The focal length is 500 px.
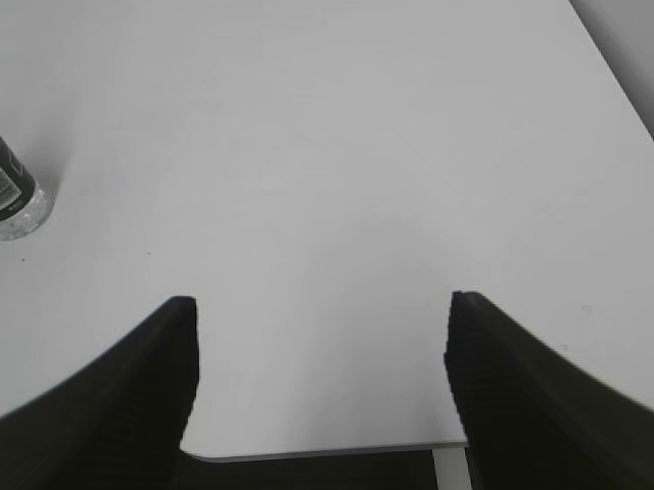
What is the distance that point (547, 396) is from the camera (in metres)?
0.076

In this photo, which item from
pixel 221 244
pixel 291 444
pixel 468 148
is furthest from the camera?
pixel 468 148

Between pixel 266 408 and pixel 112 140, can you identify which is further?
pixel 112 140

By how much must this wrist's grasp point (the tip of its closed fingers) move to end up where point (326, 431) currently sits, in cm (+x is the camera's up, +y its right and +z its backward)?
(-11.0, -0.1, -21.1)

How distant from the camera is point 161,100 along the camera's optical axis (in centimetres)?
52.2

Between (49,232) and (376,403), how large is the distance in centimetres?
30.7

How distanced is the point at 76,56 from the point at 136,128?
5.76 inches

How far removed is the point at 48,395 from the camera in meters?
0.079

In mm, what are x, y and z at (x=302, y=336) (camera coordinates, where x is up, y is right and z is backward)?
(-81, -20, -370)

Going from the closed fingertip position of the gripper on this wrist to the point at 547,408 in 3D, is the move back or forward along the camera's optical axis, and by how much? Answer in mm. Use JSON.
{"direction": "back", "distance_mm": 47}

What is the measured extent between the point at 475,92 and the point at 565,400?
0.484 meters

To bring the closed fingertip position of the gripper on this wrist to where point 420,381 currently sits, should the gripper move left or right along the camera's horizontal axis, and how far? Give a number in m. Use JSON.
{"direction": "right", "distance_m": 0.064}

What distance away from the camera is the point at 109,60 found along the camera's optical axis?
22.08 inches

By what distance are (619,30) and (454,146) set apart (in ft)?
0.880

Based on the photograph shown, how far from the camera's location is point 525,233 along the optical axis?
0.417 meters

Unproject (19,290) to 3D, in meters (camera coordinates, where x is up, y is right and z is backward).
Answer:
(-0.051, -0.244, -0.399)

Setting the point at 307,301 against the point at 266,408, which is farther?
the point at 307,301

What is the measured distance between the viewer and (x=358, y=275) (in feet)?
1.306

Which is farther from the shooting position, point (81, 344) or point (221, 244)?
point (221, 244)

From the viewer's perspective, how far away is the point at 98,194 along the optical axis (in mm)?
453

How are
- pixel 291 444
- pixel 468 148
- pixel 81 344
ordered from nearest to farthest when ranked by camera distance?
pixel 291 444, pixel 81 344, pixel 468 148

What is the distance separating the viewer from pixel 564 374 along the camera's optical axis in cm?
8.3

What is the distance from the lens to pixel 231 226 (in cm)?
43.0

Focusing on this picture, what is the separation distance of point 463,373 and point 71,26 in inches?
25.64

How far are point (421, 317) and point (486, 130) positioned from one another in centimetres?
21.2

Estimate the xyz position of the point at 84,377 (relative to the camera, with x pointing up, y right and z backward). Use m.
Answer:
(-0.025, -0.040, -0.083)

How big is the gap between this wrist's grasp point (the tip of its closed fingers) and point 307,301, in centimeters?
26.8
